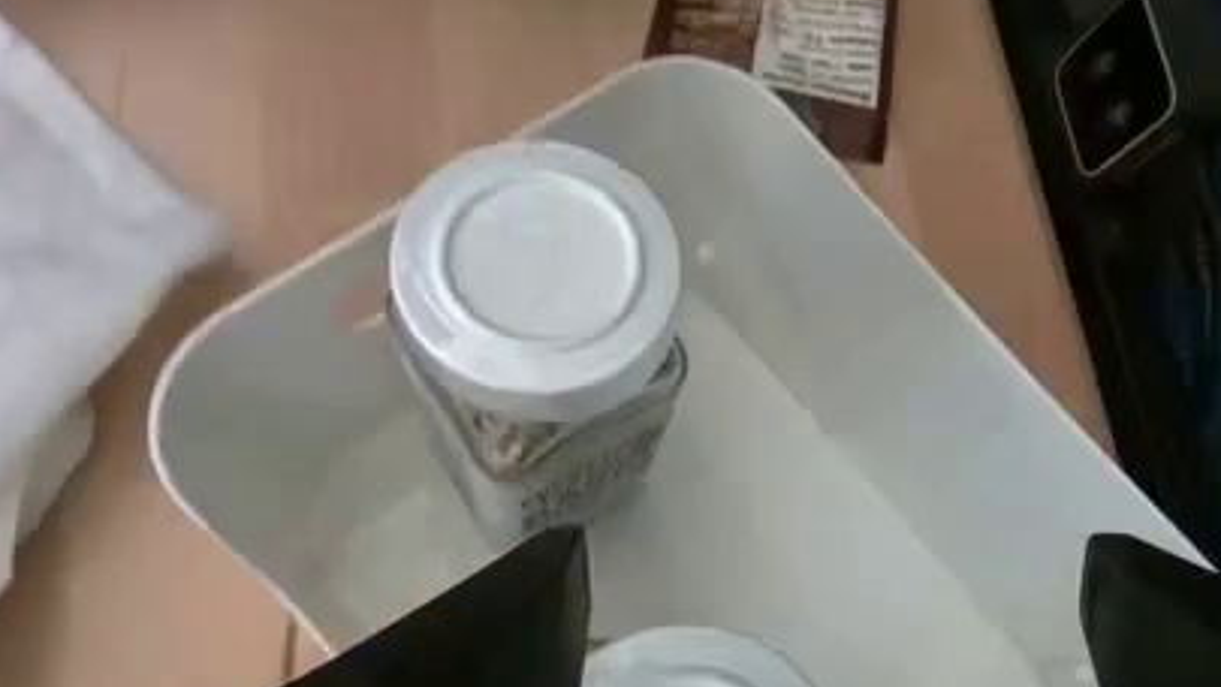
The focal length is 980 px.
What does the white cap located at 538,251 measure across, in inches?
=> ~1.7 inches
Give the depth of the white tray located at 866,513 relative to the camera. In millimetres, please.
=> ~270 millimetres
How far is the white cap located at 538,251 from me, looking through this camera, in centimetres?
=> ~15.3 centimetres
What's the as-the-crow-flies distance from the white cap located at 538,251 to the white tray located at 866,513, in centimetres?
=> ~14.6 centimetres
